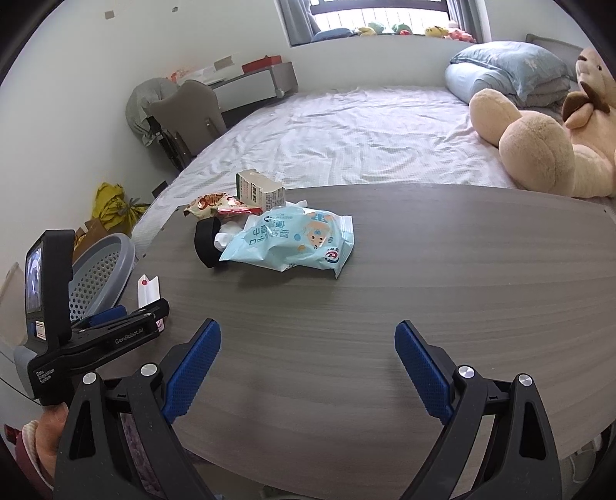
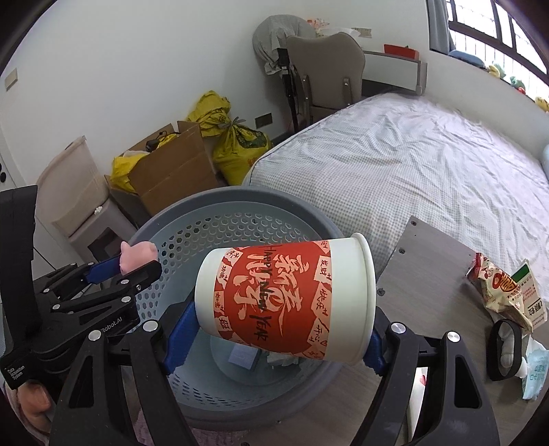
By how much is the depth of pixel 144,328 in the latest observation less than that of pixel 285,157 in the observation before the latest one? 0.547 meters.
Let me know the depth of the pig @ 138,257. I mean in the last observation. 0.162 meters.
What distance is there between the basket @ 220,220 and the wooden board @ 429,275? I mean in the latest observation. 0.270 meters.
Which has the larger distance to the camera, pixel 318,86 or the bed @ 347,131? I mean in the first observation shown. Pixel 318,86.
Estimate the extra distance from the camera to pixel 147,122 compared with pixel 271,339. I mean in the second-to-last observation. 0.895 meters.
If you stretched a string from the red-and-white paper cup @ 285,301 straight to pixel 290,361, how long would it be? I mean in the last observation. 0.307 meters.
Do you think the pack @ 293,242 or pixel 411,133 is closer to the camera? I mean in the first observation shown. The pack @ 293,242.
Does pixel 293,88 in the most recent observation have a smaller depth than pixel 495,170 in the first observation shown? Nope.
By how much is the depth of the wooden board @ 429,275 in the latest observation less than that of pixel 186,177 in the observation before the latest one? 0.555 meters.
